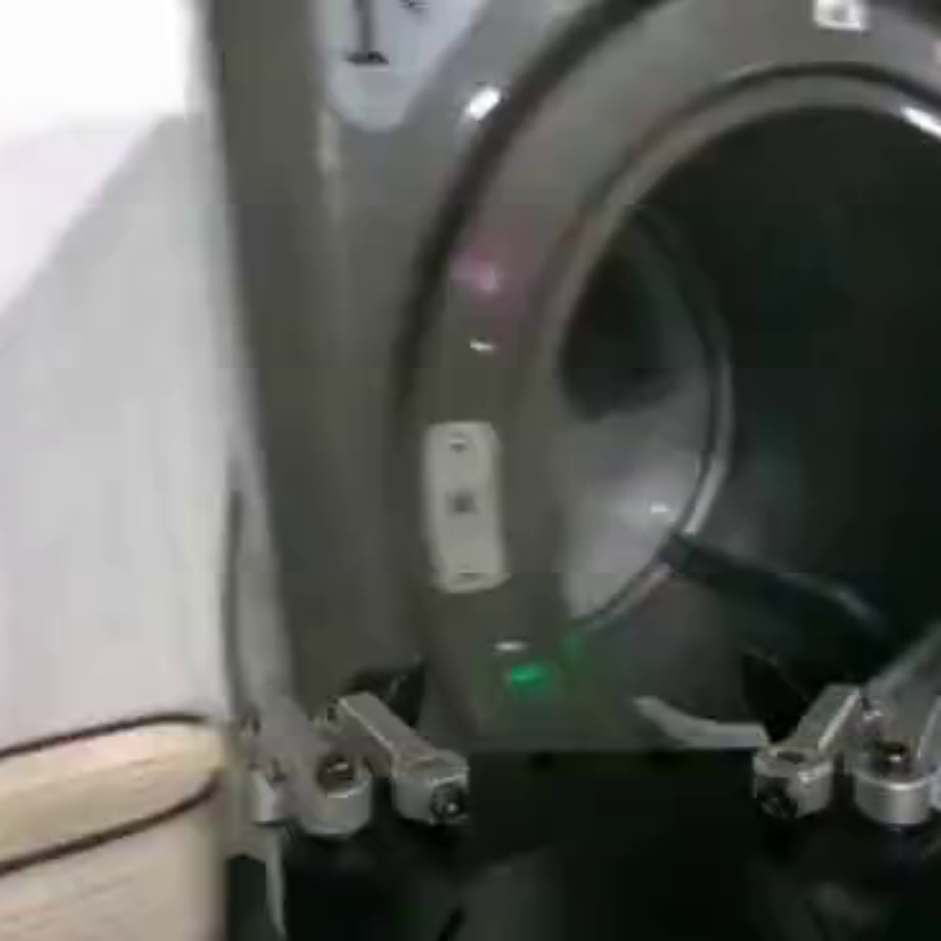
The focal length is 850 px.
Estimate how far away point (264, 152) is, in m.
0.399
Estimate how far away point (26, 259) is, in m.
1.039
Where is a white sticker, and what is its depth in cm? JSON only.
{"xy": [458, 448], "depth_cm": 43.3}
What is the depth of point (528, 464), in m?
0.446
